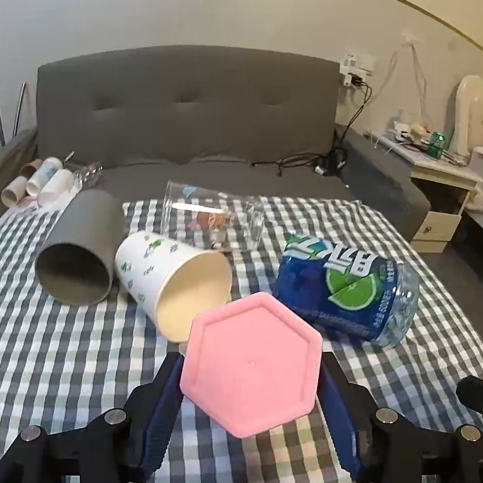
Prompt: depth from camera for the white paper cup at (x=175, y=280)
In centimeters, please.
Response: around 20.2 cm

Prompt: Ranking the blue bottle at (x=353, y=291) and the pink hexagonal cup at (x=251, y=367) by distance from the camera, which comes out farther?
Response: the blue bottle

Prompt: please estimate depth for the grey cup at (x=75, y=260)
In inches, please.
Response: around 10.5 in

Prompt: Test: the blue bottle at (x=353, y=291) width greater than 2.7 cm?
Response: yep

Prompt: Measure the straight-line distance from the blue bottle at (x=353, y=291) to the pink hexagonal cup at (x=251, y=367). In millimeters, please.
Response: around 136 mm

